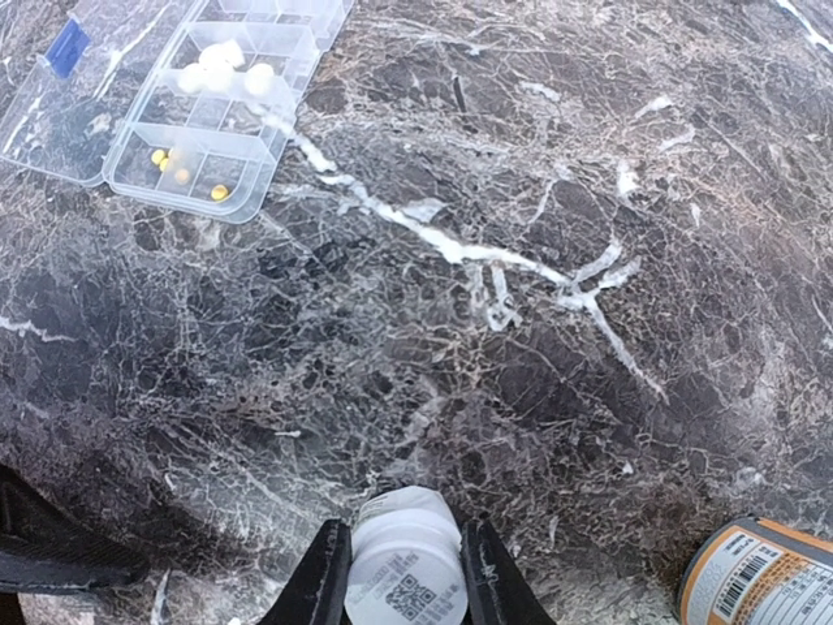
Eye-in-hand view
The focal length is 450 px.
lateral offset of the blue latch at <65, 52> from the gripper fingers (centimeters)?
left 16.1 centimeters
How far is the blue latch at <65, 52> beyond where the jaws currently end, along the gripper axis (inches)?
approx. 4.7 inches
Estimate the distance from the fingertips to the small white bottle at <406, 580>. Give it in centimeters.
approx. 1.6 centimeters
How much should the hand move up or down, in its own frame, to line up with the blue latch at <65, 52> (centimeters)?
up 13.7 centimeters
